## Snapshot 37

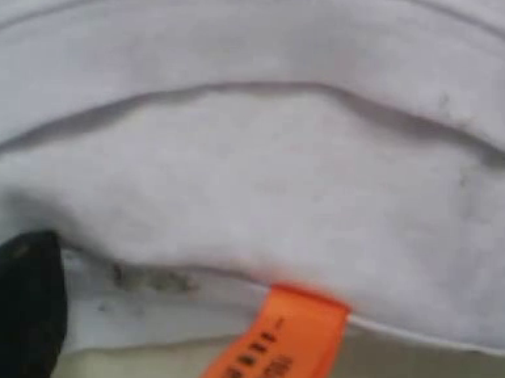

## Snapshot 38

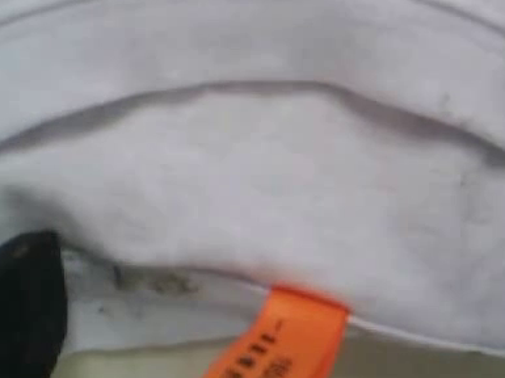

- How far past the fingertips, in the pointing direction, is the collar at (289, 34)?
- 7 mm
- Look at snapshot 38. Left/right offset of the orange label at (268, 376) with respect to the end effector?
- left 8 mm
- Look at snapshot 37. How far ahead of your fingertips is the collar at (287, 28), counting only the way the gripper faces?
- 6 mm
